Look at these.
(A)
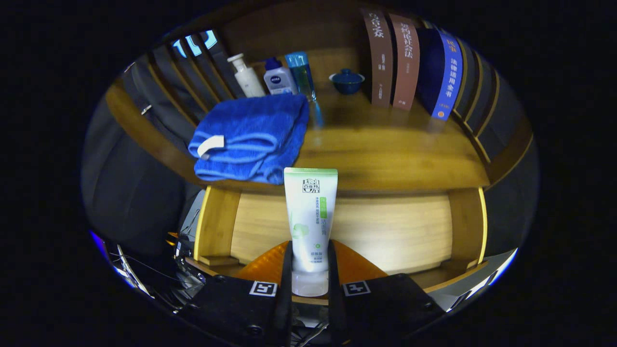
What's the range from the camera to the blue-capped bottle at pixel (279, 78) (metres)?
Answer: 0.273
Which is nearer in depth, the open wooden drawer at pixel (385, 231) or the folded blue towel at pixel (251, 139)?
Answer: folded blue towel
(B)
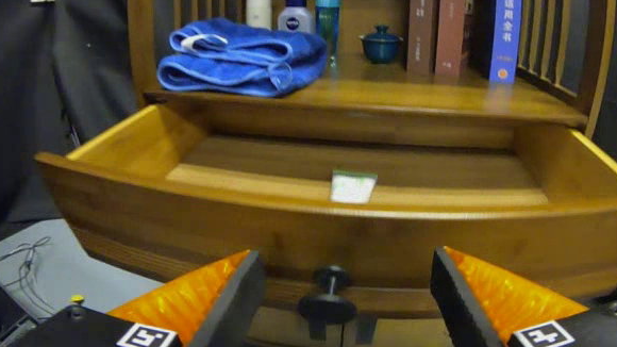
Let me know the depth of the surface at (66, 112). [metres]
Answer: 1.152
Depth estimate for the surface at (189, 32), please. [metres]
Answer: 0.390
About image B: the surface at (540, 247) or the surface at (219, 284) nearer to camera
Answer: surface at (219, 284)
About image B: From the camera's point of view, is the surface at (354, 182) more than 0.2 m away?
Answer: Yep
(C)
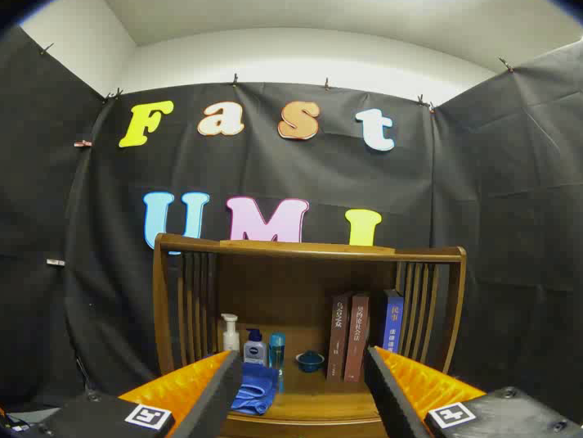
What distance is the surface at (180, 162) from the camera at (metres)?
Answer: 1.193
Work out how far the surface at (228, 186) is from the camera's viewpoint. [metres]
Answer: 1.170
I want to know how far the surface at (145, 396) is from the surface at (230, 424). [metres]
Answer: 0.486
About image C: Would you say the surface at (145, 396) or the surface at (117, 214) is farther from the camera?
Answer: surface at (117, 214)
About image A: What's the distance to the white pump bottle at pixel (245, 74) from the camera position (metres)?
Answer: 0.239
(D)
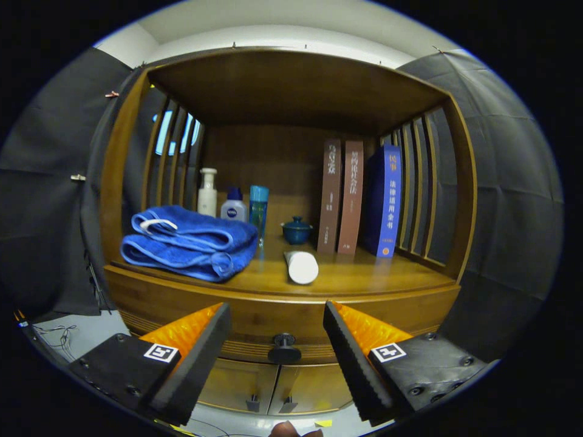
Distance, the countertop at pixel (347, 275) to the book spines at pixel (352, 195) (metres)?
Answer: 0.193
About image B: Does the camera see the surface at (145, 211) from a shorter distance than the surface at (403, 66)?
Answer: Yep
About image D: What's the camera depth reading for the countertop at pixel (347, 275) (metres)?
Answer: 0.272
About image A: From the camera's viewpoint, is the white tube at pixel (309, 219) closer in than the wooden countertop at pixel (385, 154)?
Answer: Yep
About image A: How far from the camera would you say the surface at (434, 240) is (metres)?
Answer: 0.228
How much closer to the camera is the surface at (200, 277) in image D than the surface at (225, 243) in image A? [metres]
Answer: 0.080
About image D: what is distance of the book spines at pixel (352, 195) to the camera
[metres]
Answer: 0.387
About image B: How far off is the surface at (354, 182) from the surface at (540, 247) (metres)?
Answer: 0.247
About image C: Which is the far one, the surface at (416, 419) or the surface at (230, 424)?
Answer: surface at (230, 424)
